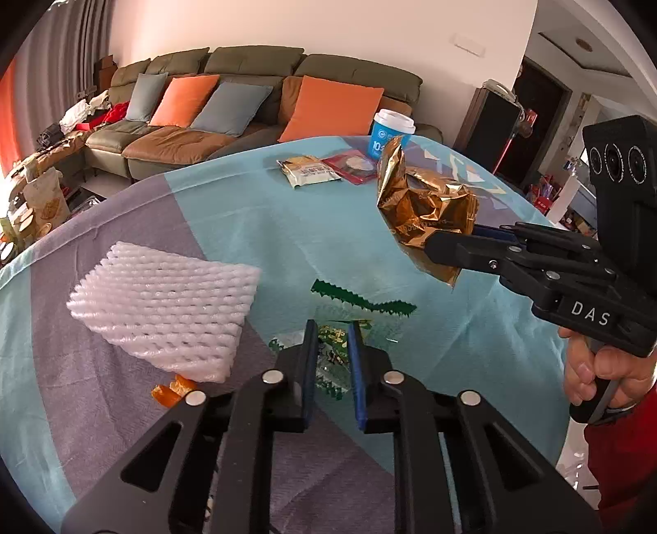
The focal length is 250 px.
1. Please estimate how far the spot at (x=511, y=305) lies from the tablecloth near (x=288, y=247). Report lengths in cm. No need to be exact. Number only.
20
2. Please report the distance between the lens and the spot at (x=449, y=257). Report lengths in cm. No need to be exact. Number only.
11
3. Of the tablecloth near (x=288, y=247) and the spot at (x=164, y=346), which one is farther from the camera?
tablecloth near (x=288, y=247)
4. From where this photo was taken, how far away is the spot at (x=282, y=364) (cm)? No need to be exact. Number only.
8
